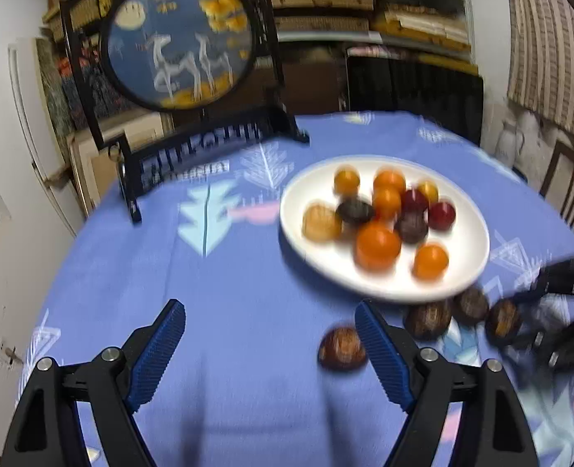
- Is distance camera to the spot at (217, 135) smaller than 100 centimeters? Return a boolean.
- true
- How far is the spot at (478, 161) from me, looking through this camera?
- 42 centimeters
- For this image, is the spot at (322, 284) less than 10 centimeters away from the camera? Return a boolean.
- false
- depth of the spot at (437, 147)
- 48 centimeters
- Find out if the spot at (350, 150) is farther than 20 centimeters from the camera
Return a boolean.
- true
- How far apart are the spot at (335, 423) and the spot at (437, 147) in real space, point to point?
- 56 centimeters
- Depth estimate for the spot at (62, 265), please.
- 28 centimeters
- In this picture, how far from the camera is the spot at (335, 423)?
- 14 centimeters
